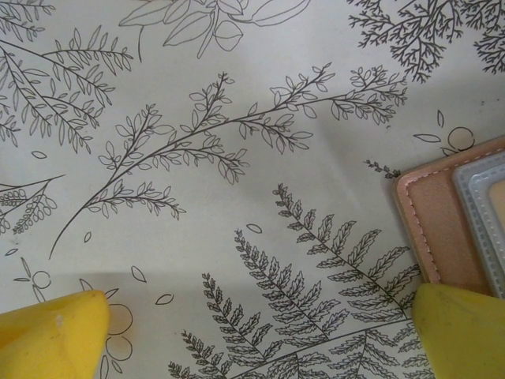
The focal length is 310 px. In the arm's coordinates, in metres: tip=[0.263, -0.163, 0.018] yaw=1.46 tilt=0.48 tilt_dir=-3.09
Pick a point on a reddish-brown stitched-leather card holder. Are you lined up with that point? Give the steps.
Reddish-brown stitched-leather card holder: at (428, 203)
Where the gripper would land: (262, 296)
Error right in the image ≈ 0.051 m
Error up in the image ≈ 0.030 m
Image right, in the arm's axes = (cos(yaw), sin(yaw)) = (cos(1.46), sin(1.46)) = (0.111, 0.994)
Image up, in the arm's axes = (-sin(yaw), cos(yaw)) = (-0.994, 0.111)
Move = error right × image right + error up × image up = 0.051 × (0.111, 0.994) + 0.030 × (-0.994, 0.111) = (-0.024, 0.054) m
Target = tip + move = (0.263, -0.163) + (-0.024, 0.054) = (0.239, -0.109) m
Length of the move = √((-0.024)² + 0.054²) = 0.059 m
Lined up (within 0.02 m)? 0.059 ≥ 0.02, so no
